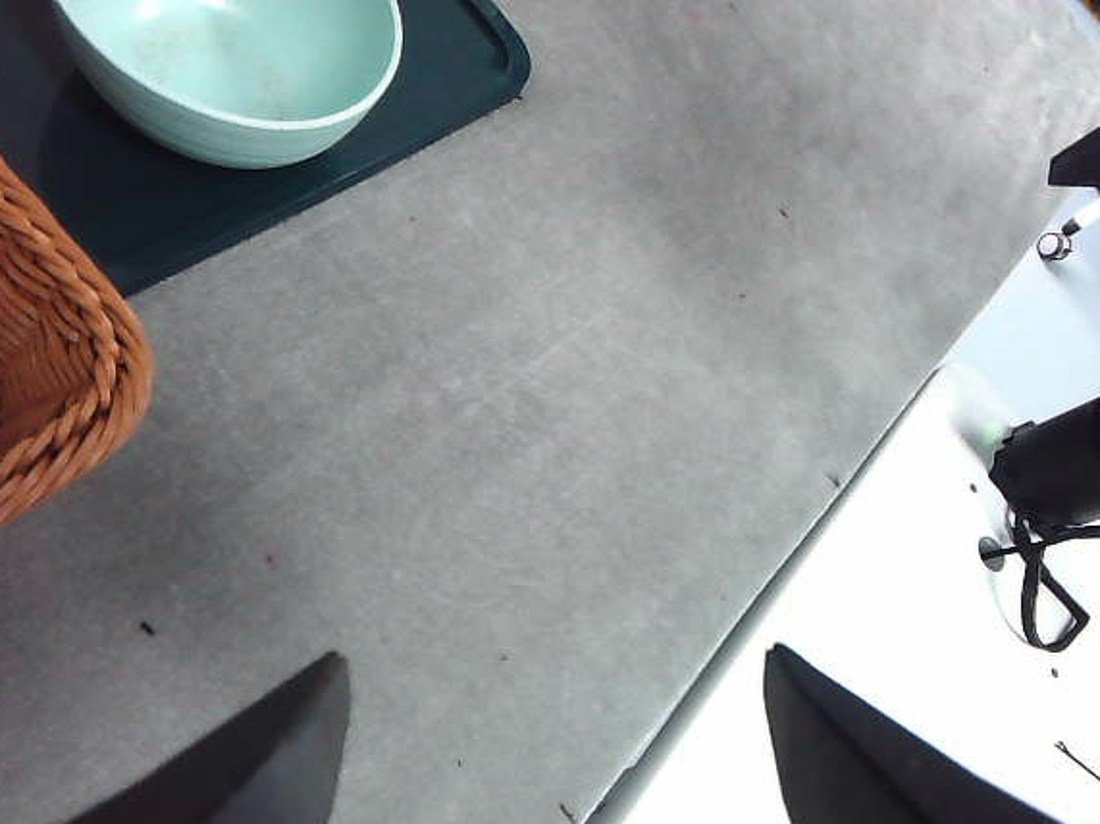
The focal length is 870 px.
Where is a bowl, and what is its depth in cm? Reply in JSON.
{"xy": [239, 79], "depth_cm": 35.9}
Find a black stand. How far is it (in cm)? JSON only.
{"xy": [1066, 464], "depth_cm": 46.3}
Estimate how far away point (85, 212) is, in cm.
30.9
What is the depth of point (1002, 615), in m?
0.47
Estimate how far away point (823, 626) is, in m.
0.41
